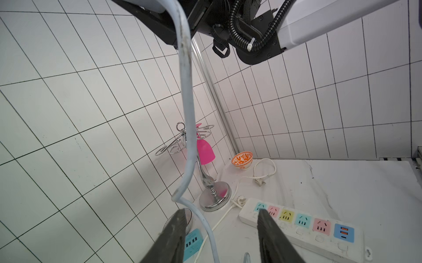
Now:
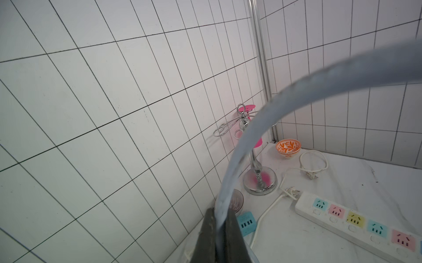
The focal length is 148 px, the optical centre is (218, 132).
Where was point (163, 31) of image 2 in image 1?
[97, 67]
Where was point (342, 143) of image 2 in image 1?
[289, 147]
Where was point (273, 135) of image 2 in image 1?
[234, 151]
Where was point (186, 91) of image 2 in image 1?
[125, 116]
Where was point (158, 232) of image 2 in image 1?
out of view
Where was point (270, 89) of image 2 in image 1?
[222, 109]
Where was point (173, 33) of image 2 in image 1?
[108, 68]
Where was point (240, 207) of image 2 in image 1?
[188, 225]
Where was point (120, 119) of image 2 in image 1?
[45, 149]
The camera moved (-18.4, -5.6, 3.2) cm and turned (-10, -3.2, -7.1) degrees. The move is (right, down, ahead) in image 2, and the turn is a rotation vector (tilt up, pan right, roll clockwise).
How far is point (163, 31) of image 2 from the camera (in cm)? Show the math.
Same point in image 1: (97, 67)
Lens distortion: small, but non-square pixels can throw off triangulation
Depth ≈ 44.0 cm
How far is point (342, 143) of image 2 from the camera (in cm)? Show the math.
Same point in image 1: (289, 147)
Lens distortion: small
With the camera's turn undone = (289, 147) rotated by (10, 3.2, 7.1) degrees = (298, 131)
Shift in x = 298 − 342 = -44 px
Pixels from centre = 298 − 218 = 80 px
Depth = (focal length × move right − pixels from centre × move ahead) / shift = (148 × (-18.4) − 80 × 3.2) / (-44) = (-2723.2 − 256) / (-44) = -2979.2 / (-44) = 67.7 cm
